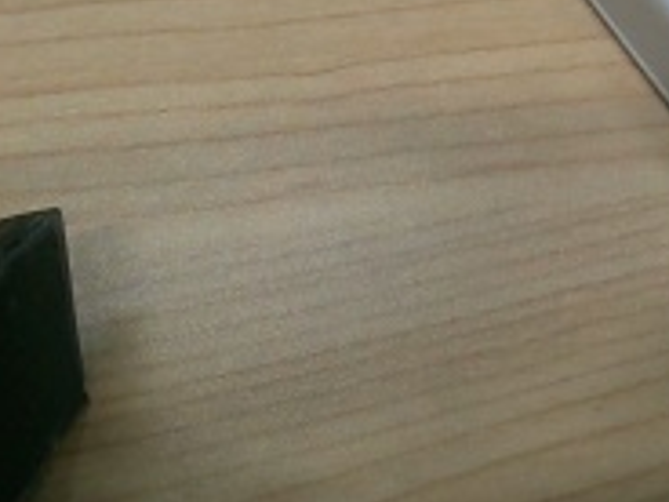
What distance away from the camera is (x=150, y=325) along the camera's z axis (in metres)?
0.101

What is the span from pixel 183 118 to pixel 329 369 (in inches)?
1.65

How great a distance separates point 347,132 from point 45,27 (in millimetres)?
49

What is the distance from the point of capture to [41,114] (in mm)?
114

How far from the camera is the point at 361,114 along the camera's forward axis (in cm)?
11.1

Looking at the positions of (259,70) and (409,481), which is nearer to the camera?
(409,481)

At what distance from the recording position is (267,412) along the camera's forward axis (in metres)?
0.096

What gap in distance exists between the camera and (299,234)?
10.5 cm

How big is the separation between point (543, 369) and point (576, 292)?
0.036 feet

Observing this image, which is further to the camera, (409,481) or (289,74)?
(289,74)

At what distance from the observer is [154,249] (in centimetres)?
10.5

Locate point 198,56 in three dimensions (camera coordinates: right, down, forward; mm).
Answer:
(-20, -29, 117)

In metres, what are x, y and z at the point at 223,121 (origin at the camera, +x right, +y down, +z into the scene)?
(-0.016, -0.018, 0.112)

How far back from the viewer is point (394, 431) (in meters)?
0.095

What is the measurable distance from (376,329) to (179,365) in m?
0.025

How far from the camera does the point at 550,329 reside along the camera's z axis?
98 millimetres

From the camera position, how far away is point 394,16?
0.118 meters

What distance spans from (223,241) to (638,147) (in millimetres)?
59

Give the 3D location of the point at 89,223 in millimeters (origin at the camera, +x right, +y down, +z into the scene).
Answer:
(-33, -4, 107)

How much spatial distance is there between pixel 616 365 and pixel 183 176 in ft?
0.204
